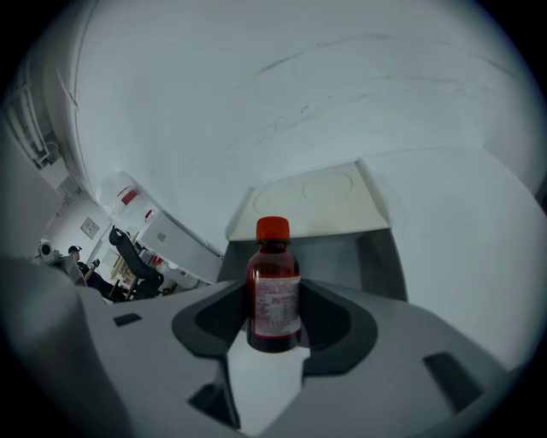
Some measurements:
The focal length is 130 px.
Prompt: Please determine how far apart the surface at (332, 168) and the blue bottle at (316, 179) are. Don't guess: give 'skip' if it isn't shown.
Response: skip

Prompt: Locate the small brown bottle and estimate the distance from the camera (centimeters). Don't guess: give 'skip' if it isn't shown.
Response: (274, 294), 8.5 cm

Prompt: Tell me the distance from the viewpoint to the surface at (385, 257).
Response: 11.6 cm.

